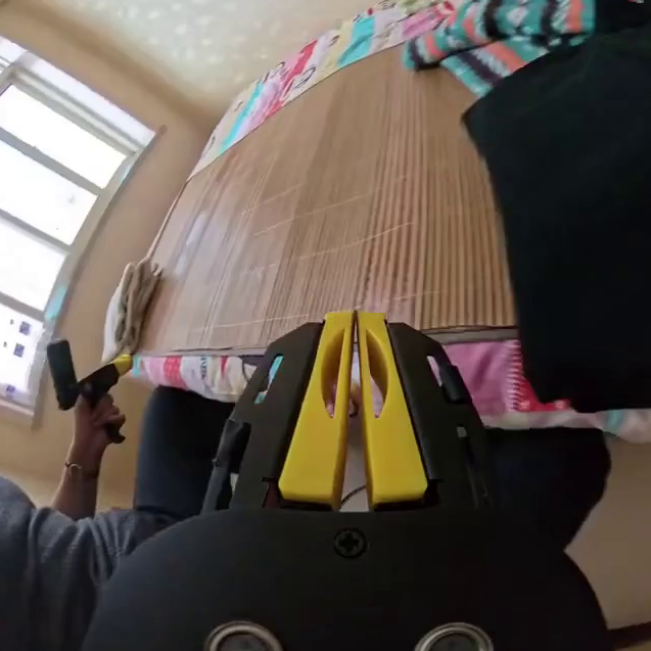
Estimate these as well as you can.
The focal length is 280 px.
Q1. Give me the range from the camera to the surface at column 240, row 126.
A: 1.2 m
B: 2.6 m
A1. A

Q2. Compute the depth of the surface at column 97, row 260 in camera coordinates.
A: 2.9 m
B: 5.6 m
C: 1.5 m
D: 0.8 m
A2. C

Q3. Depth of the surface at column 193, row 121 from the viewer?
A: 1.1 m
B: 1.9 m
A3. B

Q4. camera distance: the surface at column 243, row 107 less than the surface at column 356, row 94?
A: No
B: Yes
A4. A

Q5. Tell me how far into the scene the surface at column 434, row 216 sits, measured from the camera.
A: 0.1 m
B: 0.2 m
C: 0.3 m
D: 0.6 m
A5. C

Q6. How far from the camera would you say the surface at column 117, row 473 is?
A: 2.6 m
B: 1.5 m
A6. B

